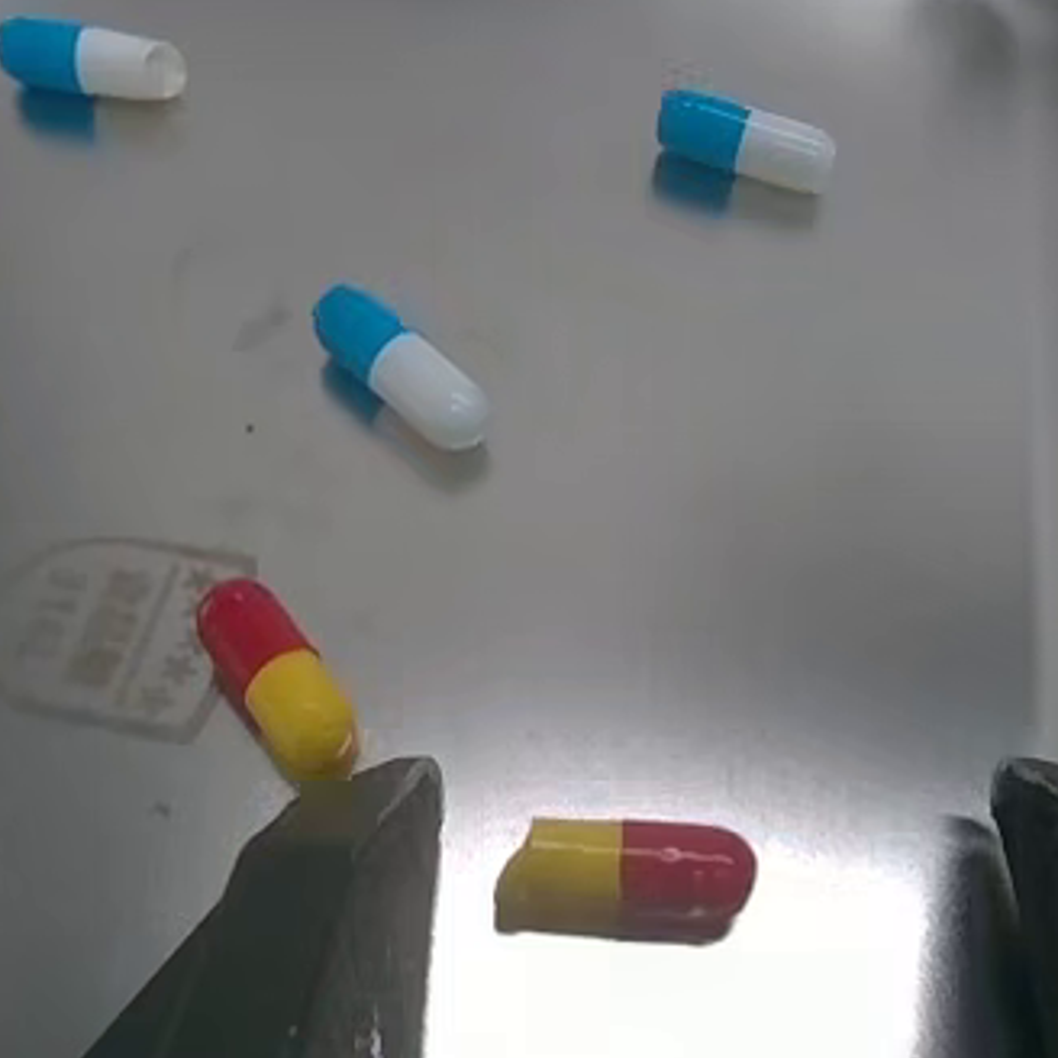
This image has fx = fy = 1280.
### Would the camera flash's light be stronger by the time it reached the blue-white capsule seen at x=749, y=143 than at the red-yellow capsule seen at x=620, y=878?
no

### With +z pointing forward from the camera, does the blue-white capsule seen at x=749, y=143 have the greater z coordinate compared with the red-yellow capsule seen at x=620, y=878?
yes

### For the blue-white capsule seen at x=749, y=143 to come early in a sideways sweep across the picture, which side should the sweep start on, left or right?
right

